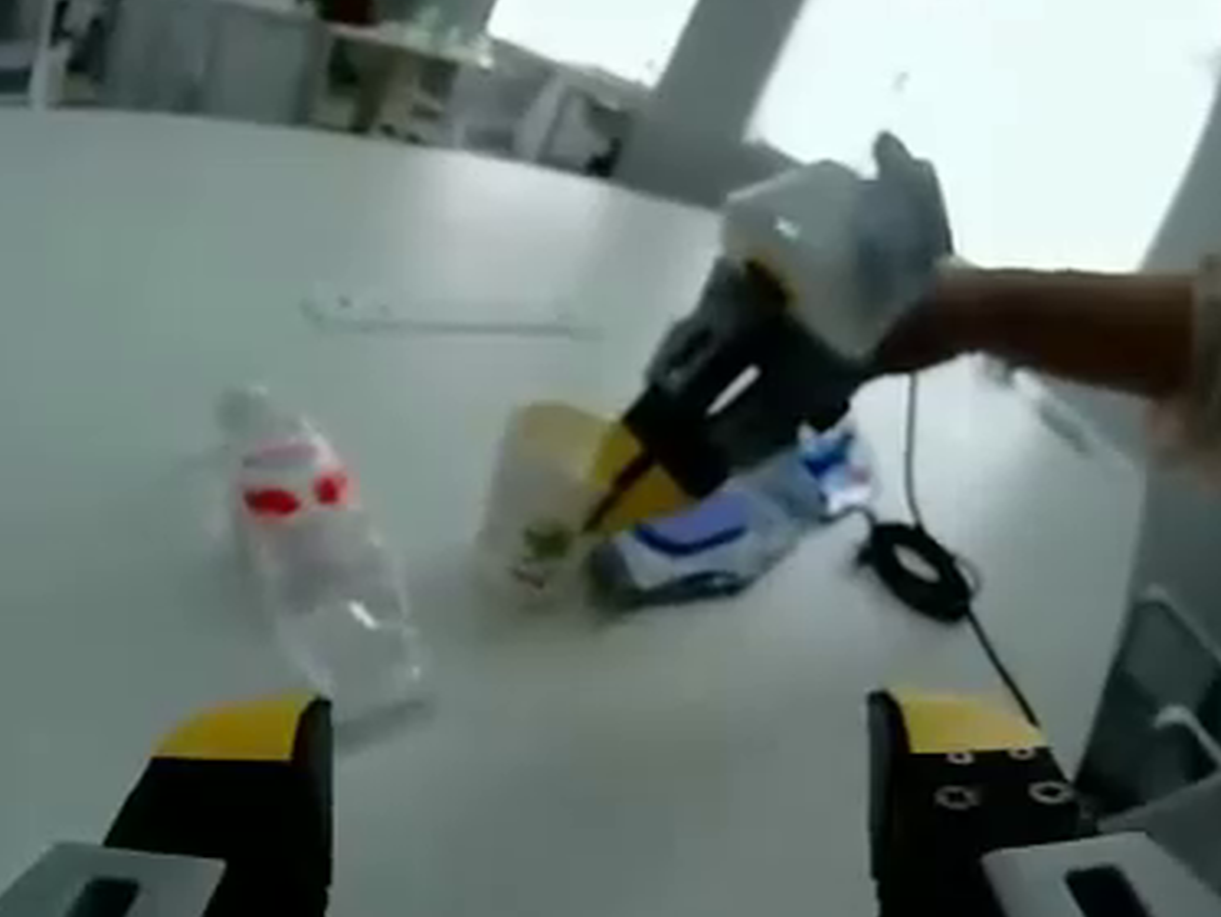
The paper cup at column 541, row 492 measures 4.7 centimetres across.
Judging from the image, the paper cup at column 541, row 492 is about 9.7 centimetres long.
